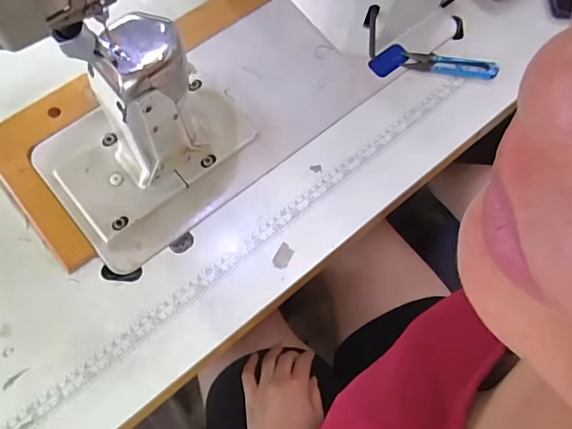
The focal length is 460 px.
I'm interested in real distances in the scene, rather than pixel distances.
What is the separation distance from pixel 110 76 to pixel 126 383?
294 mm

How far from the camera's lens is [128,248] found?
476 mm

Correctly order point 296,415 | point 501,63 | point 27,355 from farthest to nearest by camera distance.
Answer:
point 501,63
point 296,415
point 27,355

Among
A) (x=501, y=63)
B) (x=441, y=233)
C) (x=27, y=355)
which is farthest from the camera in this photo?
(x=441, y=233)

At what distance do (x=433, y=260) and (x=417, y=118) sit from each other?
57.1 cm

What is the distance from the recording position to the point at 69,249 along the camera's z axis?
1.549ft

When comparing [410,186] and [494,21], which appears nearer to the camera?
[410,186]

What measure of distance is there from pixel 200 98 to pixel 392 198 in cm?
23.9

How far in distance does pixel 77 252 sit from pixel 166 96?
18.8 centimetres

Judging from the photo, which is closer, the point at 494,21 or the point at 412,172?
the point at 412,172

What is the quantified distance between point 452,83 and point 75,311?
505mm

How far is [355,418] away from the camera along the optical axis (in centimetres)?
30.1

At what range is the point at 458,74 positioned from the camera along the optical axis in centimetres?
57.1

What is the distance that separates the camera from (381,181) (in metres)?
0.513

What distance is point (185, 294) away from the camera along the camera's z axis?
459 mm

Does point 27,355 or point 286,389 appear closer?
point 27,355

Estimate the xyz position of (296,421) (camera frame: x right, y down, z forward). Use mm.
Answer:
(12, 226, 498)

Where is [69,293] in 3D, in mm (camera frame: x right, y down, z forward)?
(-220, 81, 463)

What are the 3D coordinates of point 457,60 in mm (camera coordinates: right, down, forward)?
(217, -195, 577)

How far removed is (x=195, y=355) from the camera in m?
0.437

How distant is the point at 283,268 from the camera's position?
0.471 metres

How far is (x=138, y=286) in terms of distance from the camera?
1.518 ft

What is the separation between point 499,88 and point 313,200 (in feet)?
0.889
